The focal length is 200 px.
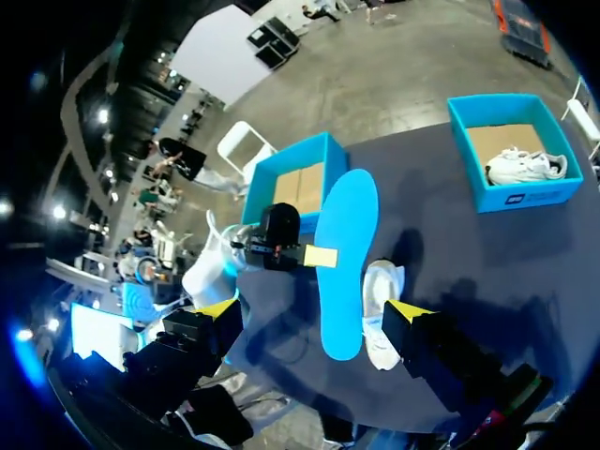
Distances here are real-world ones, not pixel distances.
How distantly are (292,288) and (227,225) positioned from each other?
2.261 metres

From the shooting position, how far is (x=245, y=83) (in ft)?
13.856

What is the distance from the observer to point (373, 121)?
5.372ft

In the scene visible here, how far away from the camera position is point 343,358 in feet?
0.755

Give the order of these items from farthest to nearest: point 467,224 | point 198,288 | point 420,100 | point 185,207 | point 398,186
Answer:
point 185,207 > point 420,100 > point 398,186 > point 467,224 > point 198,288

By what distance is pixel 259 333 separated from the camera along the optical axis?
70.7 cm

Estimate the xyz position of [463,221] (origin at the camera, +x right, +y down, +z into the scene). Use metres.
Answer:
(0.396, -0.023, 0.410)

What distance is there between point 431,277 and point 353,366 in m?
0.333

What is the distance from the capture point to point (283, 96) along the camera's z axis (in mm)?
2935

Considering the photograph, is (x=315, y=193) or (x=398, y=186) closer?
(x=398, y=186)

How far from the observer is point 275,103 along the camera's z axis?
2996 mm

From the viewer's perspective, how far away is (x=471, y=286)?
1.174 feet

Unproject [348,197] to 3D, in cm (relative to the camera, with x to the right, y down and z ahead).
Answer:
(4.7, -4.5, 25.9)

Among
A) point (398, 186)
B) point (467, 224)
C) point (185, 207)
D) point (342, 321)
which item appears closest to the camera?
point (342, 321)

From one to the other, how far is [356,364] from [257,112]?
4.156 metres

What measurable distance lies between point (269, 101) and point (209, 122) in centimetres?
331.8

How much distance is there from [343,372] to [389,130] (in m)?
1.772

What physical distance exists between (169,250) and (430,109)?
146.38 inches

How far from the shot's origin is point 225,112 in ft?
16.120

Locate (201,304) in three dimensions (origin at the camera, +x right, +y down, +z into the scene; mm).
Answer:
(-242, 159, 356)

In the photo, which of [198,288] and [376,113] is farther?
[376,113]

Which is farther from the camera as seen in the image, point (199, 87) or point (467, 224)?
point (199, 87)

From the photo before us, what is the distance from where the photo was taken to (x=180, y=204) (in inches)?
180.77
